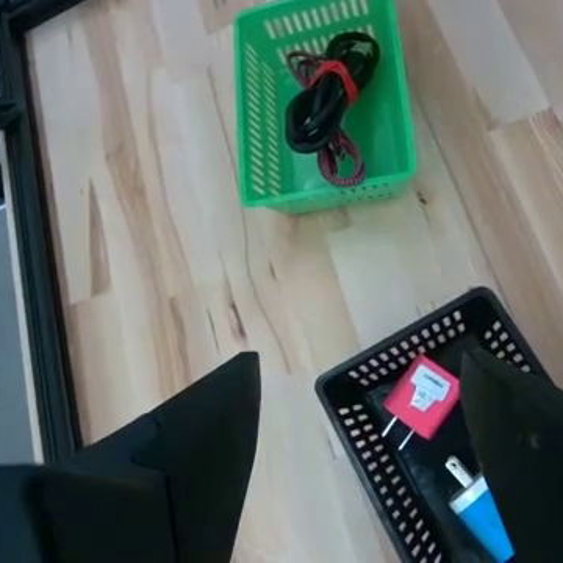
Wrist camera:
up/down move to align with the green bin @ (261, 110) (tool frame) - up by 5.1 centimetres
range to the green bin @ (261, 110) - 37.2 centimetres
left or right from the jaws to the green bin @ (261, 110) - left
